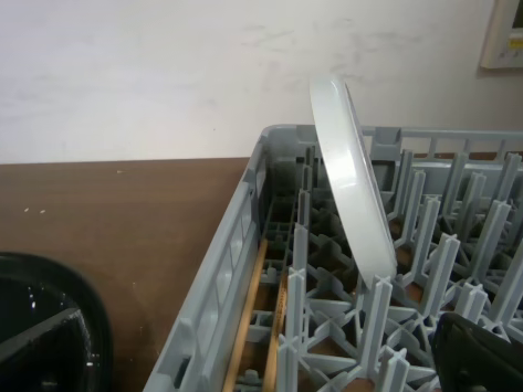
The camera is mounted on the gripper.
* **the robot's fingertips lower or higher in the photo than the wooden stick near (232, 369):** Higher
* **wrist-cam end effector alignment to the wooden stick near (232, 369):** Left: 16 mm, down: 141 mm
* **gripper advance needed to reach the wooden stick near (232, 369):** 105 mm
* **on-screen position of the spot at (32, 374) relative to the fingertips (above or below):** Below
